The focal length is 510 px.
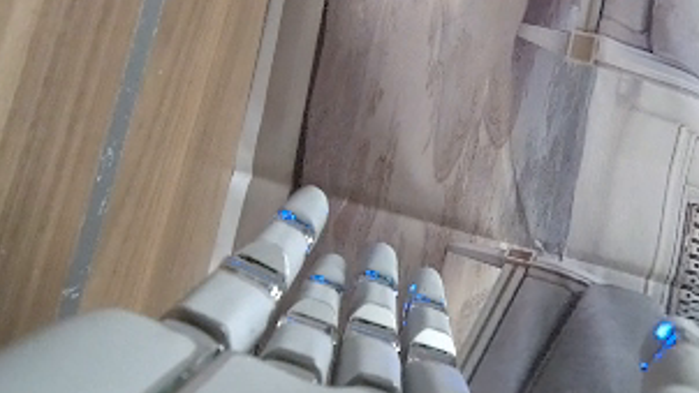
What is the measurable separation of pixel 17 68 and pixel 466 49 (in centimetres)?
33.6

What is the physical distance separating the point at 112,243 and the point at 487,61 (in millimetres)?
319

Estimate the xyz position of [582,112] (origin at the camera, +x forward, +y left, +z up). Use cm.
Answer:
(43.6, -20.7, 7.0)

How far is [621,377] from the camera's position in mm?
404

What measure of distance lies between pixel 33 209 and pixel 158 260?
141mm

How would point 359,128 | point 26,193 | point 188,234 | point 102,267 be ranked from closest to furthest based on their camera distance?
point 26,193 < point 102,267 < point 188,234 < point 359,128

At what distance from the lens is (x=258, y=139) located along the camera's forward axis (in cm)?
48.1

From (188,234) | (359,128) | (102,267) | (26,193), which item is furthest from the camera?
(359,128)

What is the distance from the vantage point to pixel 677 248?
40.9cm

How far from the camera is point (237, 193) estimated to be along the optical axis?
480 mm

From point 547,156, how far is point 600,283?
0.114 meters

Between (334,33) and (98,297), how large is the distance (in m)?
0.275

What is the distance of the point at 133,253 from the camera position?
0.325m

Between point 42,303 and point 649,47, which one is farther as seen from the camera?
point 649,47

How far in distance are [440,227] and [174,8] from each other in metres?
0.240

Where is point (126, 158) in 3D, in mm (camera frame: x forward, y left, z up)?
(296, 111, 16)

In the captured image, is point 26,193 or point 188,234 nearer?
point 26,193

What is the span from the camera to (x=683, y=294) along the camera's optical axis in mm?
404

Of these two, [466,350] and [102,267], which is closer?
[102,267]

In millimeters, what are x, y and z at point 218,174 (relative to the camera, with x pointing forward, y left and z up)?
(448, 100, 14)

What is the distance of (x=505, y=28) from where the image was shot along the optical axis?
0.455 meters

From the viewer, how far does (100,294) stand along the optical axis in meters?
0.296

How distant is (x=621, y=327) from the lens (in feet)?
1.331
